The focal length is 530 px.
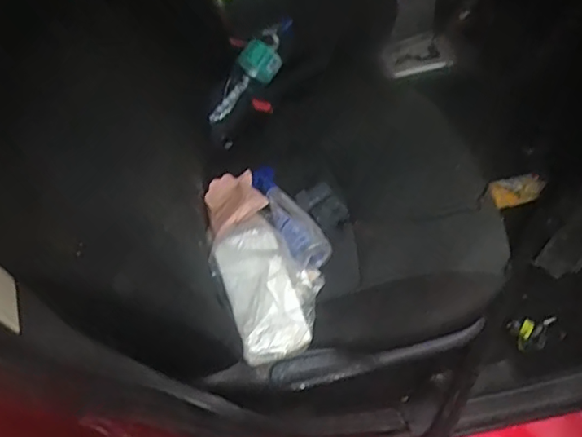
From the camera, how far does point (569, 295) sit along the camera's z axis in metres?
1.129

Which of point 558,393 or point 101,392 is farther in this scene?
point 558,393

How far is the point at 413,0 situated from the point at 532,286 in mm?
1061

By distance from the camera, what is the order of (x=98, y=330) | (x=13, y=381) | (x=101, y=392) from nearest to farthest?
(x=13, y=381) → (x=101, y=392) → (x=98, y=330)

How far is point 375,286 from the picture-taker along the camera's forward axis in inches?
32.46

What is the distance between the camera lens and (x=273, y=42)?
3.546 ft

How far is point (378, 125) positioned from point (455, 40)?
38.6 centimetres

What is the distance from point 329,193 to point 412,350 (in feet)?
0.964

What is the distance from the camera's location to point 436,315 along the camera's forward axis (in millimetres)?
808

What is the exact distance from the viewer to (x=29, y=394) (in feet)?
1.104

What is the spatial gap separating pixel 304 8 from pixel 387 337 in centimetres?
70.1

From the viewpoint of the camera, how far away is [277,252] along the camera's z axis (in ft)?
2.741

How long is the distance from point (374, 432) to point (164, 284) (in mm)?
476

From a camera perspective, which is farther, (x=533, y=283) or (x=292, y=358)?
(x=533, y=283)

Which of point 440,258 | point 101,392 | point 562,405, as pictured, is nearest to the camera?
point 101,392

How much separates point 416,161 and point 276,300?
13.03 inches

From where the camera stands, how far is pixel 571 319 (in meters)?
1.124

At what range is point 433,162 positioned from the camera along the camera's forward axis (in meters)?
0.881

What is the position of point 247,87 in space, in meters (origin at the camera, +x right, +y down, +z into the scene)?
(-0.090, -0.272, 1.108)

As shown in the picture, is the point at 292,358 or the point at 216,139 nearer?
the point at 292,358

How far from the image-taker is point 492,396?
899 mm

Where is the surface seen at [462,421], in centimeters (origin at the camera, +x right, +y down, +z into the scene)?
(28.3, 33.5, 87.7)

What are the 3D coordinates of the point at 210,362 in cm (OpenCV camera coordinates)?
(-11.0, 19.5, 72.3)
